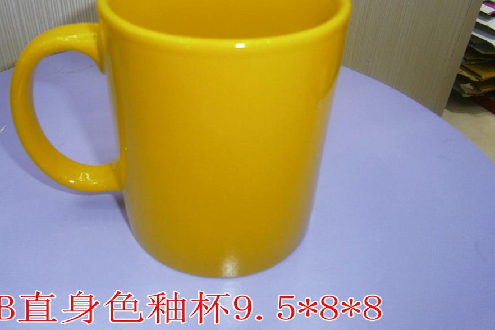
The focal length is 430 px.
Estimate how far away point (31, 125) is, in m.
0.154
